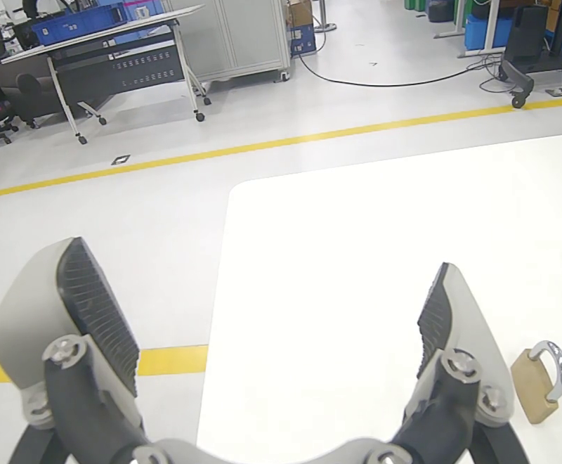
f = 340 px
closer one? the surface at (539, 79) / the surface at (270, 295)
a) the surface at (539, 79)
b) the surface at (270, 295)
b
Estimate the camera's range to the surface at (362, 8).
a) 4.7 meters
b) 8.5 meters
a
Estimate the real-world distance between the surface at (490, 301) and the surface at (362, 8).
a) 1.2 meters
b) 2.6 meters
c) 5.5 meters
c
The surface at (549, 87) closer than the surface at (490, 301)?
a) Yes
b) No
b
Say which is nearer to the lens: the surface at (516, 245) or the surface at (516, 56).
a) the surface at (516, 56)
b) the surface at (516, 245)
b
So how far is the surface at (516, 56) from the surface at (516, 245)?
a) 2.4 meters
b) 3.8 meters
a
